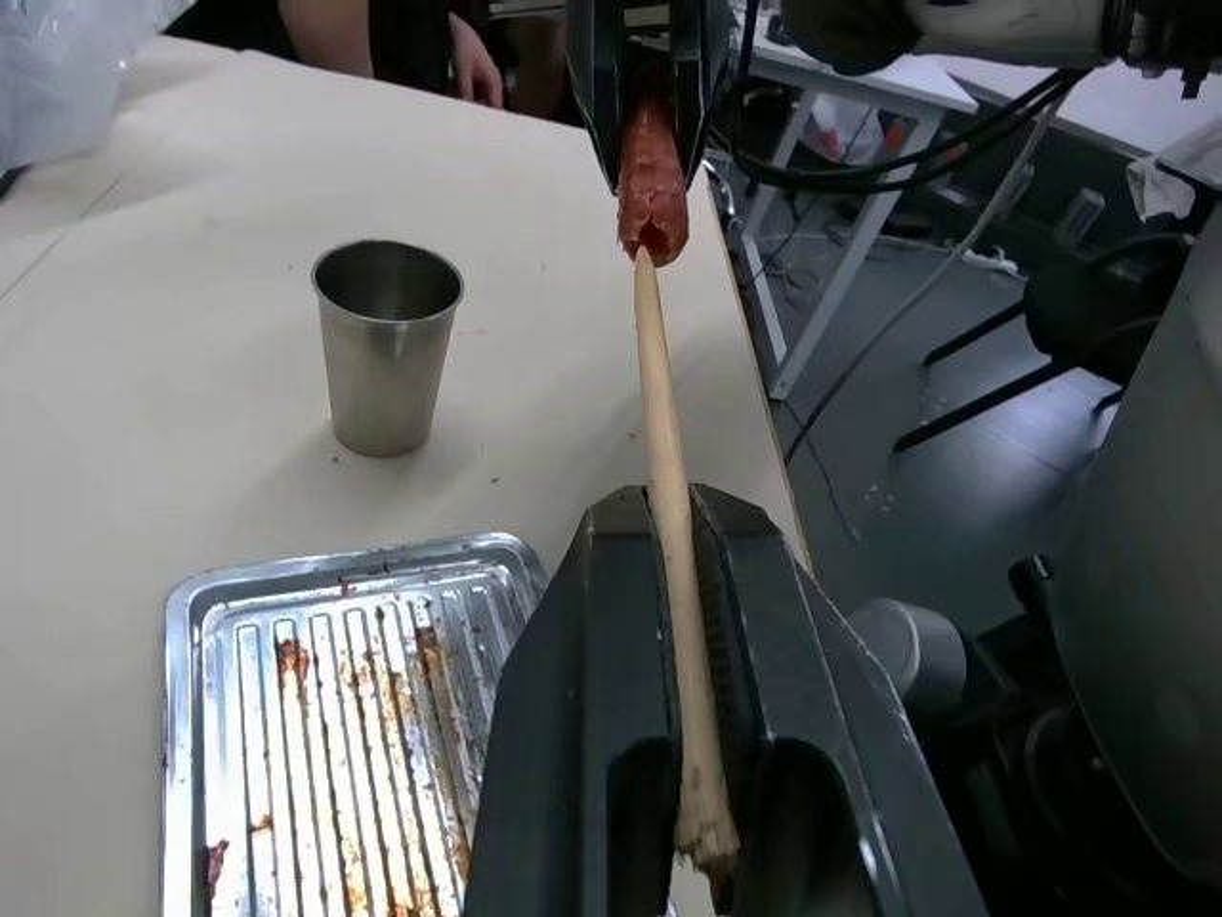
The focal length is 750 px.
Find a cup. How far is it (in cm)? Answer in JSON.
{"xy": [388, 344], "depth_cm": 30.4}
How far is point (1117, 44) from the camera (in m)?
0.307
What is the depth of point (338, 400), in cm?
33.2
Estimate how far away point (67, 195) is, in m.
0.447
